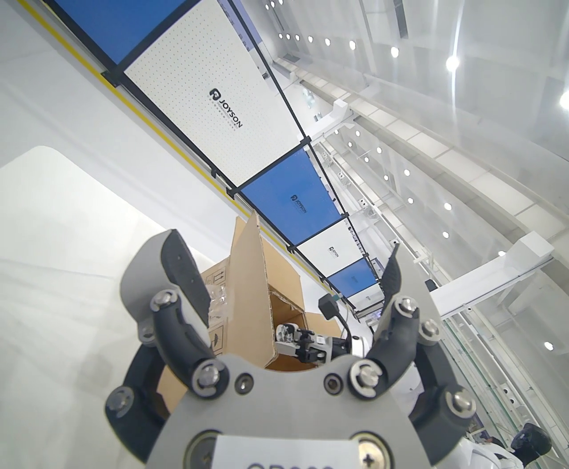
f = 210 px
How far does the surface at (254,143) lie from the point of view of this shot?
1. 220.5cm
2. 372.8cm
1
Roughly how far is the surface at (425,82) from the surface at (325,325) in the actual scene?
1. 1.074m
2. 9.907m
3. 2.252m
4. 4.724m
2
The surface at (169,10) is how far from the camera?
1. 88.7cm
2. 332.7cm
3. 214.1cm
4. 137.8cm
4
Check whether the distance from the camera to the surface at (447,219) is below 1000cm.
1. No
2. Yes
2
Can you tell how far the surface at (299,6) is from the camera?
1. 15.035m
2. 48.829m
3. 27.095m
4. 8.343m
4
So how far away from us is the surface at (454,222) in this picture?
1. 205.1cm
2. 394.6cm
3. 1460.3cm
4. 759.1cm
4
